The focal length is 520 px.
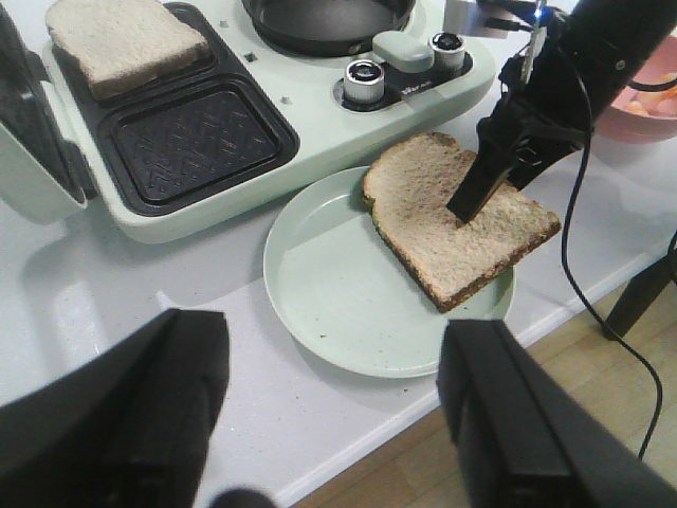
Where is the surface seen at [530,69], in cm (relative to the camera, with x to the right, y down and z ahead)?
(11.6, -9.8, 31.8)

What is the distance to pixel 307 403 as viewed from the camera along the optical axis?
34.5 cm

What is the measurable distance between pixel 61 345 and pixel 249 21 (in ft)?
1.073

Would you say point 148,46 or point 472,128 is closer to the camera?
point 148,46

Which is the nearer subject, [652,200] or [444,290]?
[444,290]

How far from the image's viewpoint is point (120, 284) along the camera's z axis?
0.399 metres

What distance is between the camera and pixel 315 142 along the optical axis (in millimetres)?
405

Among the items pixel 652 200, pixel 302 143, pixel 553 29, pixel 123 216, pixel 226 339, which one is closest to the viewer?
pixel 226 339

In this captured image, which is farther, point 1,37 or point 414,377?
point 1,37

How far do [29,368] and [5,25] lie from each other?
262 mm

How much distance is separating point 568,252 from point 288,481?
10.72 inches

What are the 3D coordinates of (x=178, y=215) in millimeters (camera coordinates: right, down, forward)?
(-113, -11, 364)

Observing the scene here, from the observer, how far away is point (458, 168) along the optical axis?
0.421 m

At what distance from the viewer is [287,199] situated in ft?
1.449

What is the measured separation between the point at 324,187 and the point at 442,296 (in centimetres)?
13.4

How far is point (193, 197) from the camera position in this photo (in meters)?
0.372

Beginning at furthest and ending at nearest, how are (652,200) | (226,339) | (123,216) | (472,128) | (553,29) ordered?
1. (472,128)
2. (652,200)
3. (123,216)
4. (553,29)
5. (226,339)

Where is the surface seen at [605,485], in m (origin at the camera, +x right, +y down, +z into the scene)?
(0.034, 0.032, 0.067)

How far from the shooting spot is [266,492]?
0.315 metres

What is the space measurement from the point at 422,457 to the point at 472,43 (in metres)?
0.833

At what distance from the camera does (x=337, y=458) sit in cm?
32.7

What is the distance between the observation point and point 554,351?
1.190m

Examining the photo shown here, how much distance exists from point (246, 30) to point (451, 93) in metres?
0.201
